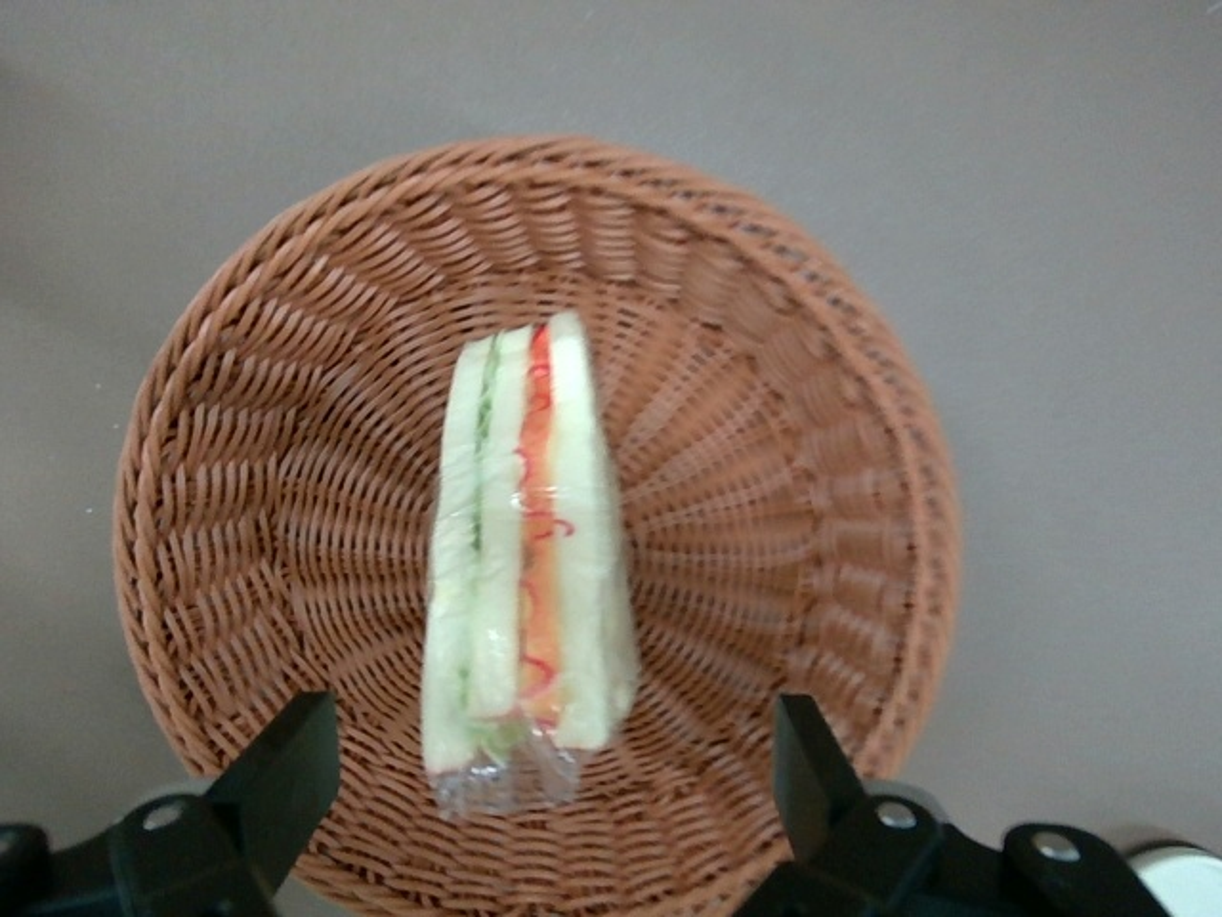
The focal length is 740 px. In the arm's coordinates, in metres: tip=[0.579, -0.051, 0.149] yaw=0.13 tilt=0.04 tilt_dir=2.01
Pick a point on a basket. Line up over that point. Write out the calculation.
Basket: pixel (212, 383)
Spot straight below the gripper: (570, 653)
Error right in the image ~ -0.128 m
Error up in the image ~ 0.071 m
Image right, in the arm's axes = (cos(yaw), sin(yaw)) = (cos(0.13), sin(0.13)) = (0.992, 0.130)
Image up, in the arm's axes = (-sin(yaw), cos(yaw)) = (-0.130, 0.992)
Move = error right * image right + error up * image up = -0.128 * (0.992, 0.130) + 0.071 * (-0.130, 0.992) = (-0.136, 0.054) m
Target = tip + move = (0.579, -0.051) + (-0.136, 0.054) = (0.443, 0.003) m
Length of the move = sqrt((-0.136)**2 + 0.054**2) = 0.146 m
Lined up to begin with (within 0.02 m)? 0.146 >= 0.02, so no
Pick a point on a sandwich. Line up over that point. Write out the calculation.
Sandwich: pixel (531, 554)
Spot straight below the gripper: (570, 653)
Error right in the image ~ -0.011 m
Error up in the image ~ 0.024 m
Image right, in the arm's axes = (cos(yaw), sin(yaw)) = (cos(0.13), sin(0.13)) = (0.992, 0.130)
Image up, in the arm's axes = (-sin(yaw), cos(yaw)) = (-0.130, 0.992)
Move = error right * image right + error up * image up = -0.011 * (0.992, 0.130) + 0.024 * (-0.130, 0.992) = (-0.014, 0.022) m
Target = tip + move = (0.579, -0.051) + (-0.014, 0.022) = (0.565, -0.029) m
Length of the move = sqrt((-0.014)**2 + 0.022**2) = 0.026 m
Lined up to begin with (within 0.02 m)? 0.026 >= 0.02, so no
